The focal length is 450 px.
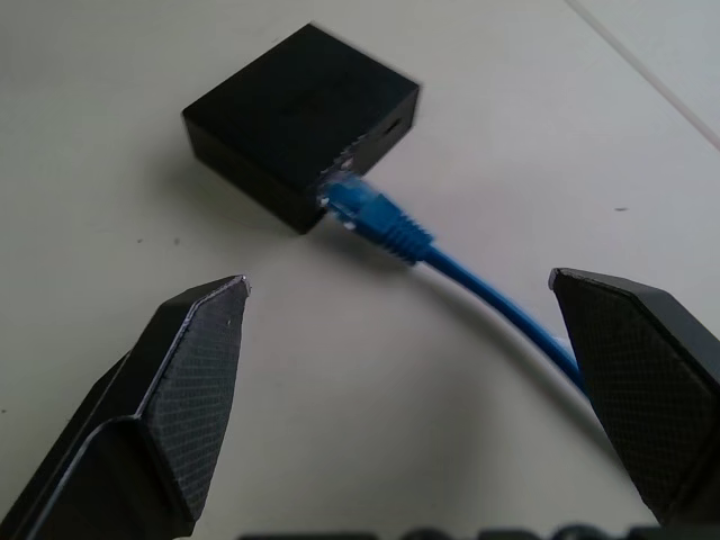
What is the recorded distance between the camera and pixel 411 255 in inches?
4.58

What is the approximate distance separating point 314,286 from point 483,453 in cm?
5.8

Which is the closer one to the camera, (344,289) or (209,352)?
(209,352)

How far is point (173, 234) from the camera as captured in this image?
0.13 meters

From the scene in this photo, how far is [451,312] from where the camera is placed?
0.12 metres

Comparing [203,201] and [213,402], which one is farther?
[203,201]

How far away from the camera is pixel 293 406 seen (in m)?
0.10

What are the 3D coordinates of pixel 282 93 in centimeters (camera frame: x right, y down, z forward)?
(-2.1, -5.2, 13.1)

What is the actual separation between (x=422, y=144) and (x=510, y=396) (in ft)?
0.28

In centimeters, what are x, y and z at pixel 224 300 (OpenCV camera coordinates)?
(-2.5, 0.6, 8.7)

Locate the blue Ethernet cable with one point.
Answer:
(450,264)

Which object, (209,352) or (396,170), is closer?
(209,352)

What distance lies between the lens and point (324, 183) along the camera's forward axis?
0.392ft

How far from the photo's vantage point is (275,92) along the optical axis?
5.15 inches

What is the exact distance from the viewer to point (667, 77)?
0.18 metres

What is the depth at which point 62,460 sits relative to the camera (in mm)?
53

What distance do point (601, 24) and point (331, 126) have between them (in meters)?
0.15

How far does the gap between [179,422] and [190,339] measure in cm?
1.3
